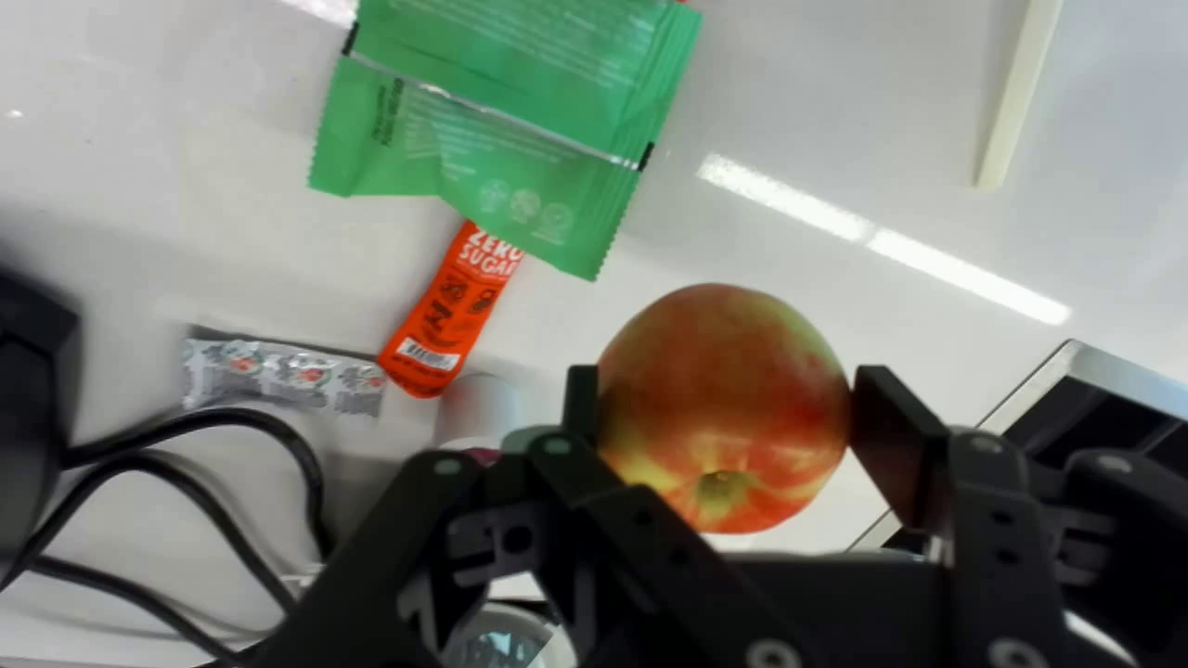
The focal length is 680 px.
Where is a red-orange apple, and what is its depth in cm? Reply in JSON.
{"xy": [723, 399], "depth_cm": 14.6}
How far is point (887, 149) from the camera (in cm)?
25.2
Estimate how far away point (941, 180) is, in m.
0.26
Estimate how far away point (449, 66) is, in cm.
18.7
